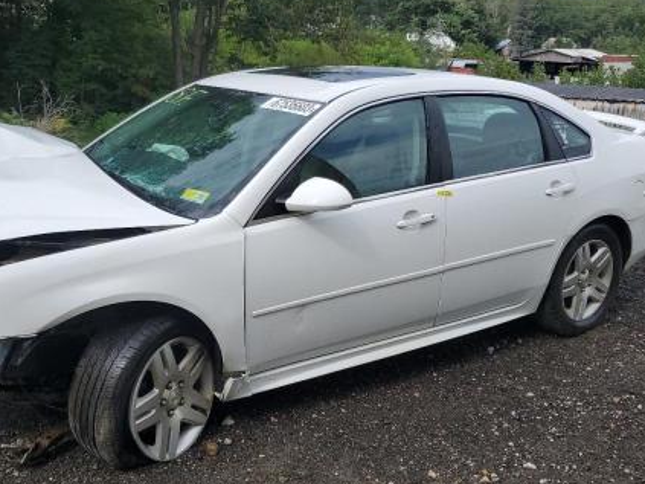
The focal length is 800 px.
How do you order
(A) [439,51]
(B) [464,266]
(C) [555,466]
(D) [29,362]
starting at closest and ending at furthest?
(D) [29,362], (C) [555,466], (B) [464,266], (A) [439,51]

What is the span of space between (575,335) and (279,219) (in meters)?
2.43

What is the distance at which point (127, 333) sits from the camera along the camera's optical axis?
3.14 m

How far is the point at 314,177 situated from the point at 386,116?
64cm

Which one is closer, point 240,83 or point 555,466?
point 555,466

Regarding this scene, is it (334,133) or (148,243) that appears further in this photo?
(334,133)

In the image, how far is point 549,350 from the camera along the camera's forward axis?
4836 mm

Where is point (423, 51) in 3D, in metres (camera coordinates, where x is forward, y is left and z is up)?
(54.39, -6.60, 12.58)

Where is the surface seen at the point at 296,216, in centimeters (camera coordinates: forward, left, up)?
(353, 12, 11)

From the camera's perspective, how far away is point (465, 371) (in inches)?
176

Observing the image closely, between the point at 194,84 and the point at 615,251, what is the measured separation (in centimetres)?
275

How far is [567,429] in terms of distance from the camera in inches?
153

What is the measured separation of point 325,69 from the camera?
465 centimetres

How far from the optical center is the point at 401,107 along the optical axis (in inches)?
161

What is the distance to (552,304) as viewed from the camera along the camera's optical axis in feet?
16.0

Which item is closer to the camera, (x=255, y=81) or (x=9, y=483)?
(x=9, y=483)

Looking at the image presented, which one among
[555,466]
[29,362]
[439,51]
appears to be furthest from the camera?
[439,51]

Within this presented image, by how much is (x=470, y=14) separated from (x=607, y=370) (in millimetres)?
69669

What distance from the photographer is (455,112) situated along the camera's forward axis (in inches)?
170

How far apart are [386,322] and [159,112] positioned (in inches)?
67.9

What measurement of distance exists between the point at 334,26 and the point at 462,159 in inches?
990

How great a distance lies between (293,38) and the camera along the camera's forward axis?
93.0 feet

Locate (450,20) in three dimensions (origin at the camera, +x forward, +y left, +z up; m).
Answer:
(69.46, -10.69, 18.57)
